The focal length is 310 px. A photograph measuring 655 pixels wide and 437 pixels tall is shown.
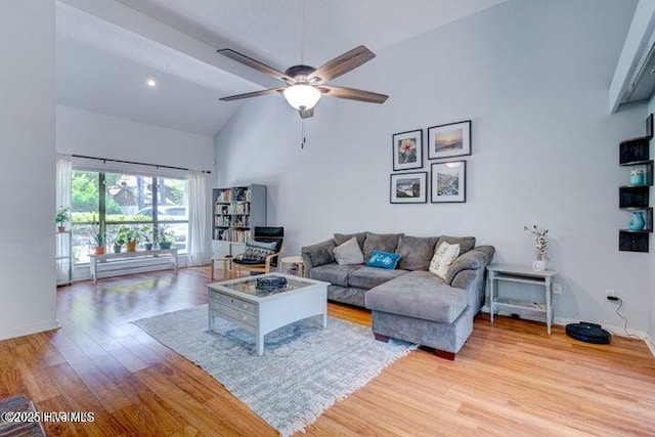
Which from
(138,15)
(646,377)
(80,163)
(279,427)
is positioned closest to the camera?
(279,427)

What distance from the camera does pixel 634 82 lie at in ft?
7.99

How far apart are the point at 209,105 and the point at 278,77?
4535mm

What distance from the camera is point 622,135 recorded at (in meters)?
3.00

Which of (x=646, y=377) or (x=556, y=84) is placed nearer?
(x=646, y=377)

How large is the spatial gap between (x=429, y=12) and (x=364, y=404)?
4252 millimetres

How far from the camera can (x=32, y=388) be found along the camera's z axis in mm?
2137

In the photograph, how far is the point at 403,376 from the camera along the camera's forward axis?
7.58 ft

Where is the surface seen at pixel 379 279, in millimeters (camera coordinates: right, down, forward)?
(604, 717, 3643)

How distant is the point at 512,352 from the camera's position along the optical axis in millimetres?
2695

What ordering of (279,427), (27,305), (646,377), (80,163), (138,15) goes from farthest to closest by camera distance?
(80,163) → (138,15) → (27,305) → (646,377) → (279,427)

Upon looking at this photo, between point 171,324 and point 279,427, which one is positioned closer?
point 279,427

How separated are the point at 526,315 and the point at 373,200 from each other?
241 cm

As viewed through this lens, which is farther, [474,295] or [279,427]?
[474,295]

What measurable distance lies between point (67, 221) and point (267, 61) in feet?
14.1

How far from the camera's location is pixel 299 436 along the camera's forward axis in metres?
1.69

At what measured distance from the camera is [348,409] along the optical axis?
1.92 metres

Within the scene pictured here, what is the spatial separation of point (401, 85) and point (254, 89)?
2.73 meters

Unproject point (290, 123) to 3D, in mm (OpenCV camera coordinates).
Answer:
(-695, -1772, 5805)

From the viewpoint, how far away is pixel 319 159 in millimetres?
5363

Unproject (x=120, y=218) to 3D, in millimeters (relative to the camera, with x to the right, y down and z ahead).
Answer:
(-4051, 0, 6094)

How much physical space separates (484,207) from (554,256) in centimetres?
88

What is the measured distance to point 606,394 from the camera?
2070mm
